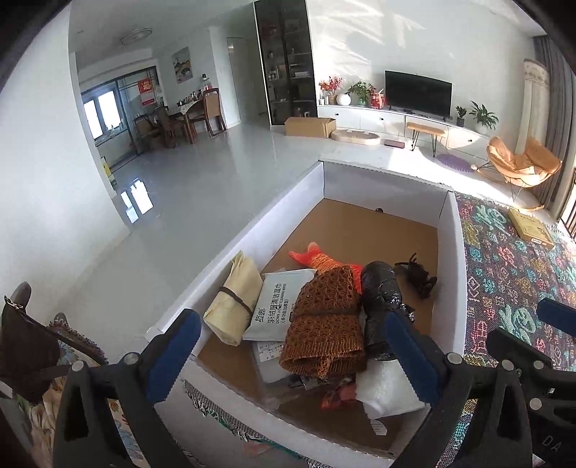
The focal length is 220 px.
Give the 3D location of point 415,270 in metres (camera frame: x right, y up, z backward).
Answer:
(0.207, -0.039, -0.328)

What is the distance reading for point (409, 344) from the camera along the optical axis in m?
0.076

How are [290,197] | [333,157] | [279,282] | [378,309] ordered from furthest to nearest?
1. [333,157]
2. [290,197]
3. [279,282]
4. [378,309]

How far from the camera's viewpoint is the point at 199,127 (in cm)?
348.3

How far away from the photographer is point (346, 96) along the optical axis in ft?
7.811

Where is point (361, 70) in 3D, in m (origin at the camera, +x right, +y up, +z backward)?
(0.918, 2.307, -2.112)

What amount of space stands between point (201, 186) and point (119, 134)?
330.7 centimetres

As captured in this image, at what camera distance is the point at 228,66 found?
3.001 m

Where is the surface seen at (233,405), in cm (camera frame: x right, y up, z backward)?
(-5.0, -13.7, -15.2)

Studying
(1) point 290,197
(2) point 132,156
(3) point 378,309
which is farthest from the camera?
(2) point 132,156

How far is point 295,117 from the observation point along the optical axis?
2.676 m

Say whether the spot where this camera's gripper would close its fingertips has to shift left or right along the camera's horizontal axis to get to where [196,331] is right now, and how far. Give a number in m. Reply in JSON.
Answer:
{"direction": "left", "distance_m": 0.043}

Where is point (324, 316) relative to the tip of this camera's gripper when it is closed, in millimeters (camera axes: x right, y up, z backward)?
(32, -32, -76)

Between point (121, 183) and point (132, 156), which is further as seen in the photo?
point (132, 156)

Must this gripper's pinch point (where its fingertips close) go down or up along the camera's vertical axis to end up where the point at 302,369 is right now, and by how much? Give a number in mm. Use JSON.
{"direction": "down", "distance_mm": 85}

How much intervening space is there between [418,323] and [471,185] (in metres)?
2.037

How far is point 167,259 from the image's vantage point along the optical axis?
136.9 cm

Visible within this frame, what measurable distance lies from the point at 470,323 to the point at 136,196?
9.847 ft

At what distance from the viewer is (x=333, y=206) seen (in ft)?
1.627

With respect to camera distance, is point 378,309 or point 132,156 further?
point 132,156

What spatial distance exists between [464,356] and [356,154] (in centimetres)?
224.0

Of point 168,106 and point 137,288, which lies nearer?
point 137,288

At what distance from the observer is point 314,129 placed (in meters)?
2.536

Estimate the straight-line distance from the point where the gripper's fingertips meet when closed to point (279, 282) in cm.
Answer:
17.1

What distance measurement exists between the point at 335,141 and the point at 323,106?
2.108ft

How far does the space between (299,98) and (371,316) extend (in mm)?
3287

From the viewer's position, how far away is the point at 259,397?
0.217m
